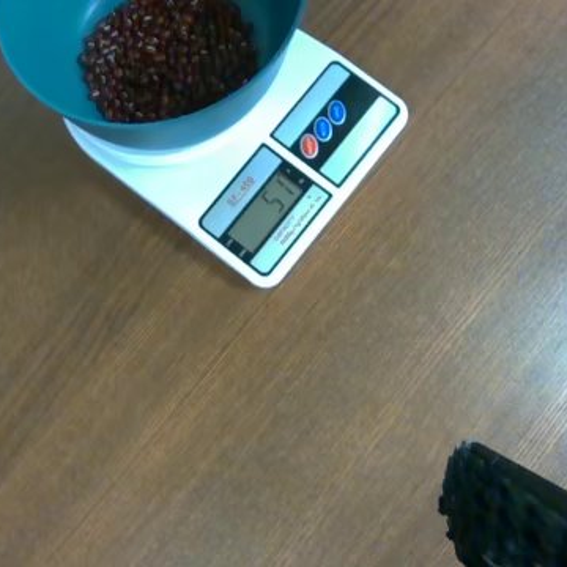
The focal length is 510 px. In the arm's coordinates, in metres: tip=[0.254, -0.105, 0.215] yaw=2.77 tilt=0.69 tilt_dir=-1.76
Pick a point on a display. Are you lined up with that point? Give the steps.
Display: at (259, 219)
Going straight down, the gripper lands at: (268, 421)
Error right in the image: about -0.004 m
Error up in the image: about 0.123 m
Image right, in the arm's axes = (cos(yaw), sin(yaw)) = (cos(2.77), sin(2.77)) = (-0.932, 0.363)
Image up, in the arm's axes = (-sin(yaw), cos(yaw)) = (-0.363, -0.932)
Move = error right * image right + error up * image up = -0.004 * (-0.932, 0.363) + 0.123 * (-0.363, -0.932) = (-0.041, -0.116) m
Target = tip + move = (0.254, -0.105) + (-0.041, -0.116) = (0.213, -0.221) m
Length of the move = sqrt((-0.041)^2 + (-0.116)^2) = 0.123 m
Lined up (within 0.02 m)? 0.123 >= 0.02, so no
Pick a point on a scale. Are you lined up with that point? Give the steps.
Scale: at (252, 188)
Going straight down, the gripper lands at: (268, 421)
Error right in the image: about -0.007 m
Error up in the image: about 0.143 m
Image right, in the arm's axes = (cos(yaw), sin(yaw)) = (cos(2.77), sin(2.77)) = (-0.932, 0.363)
Image up, in the arm's axes = (-sin(yaw), cos(yaw)) = (-0.363, -0.932)
Move = error right * image right + error up * image up = -0.007 * (-0.932, 0.363) + 0.143 * (-0.363, -0.932) = (-0.045, -0.136) m
Target = tip + move = (0.254, -0.105) + (-0.045, -0.136) = (0.209, -0.241) m
Length of the move = sqrt((-0.045)^2 + (-0.136)^2) = 0.143 m
Lined up (within 0.02 m)? 0.143 >= 0.02, so no
